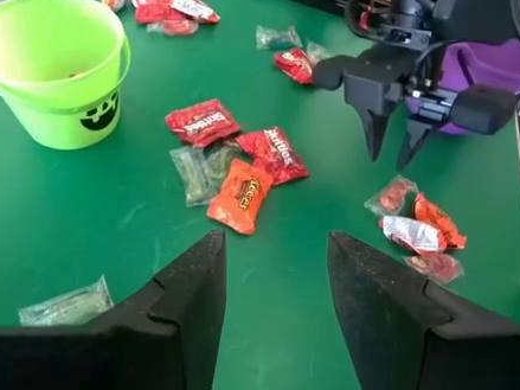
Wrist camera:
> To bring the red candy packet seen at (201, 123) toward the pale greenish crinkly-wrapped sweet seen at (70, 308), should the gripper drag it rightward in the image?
No.
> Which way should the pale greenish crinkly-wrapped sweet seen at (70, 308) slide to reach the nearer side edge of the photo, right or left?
Left.
